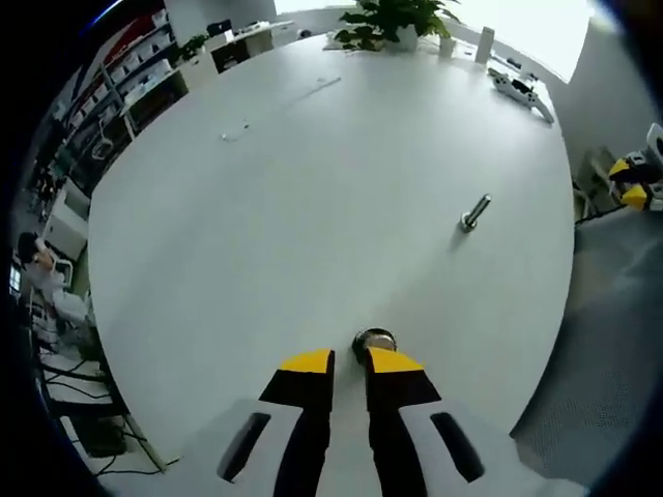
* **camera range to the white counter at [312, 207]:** 24.5 centimeters
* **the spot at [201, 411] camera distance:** 15.2 centimeters
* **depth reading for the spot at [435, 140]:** 29.1 centimeters
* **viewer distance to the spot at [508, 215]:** 23.5 centimeters
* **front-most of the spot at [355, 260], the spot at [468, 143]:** The spot at [355, 260]
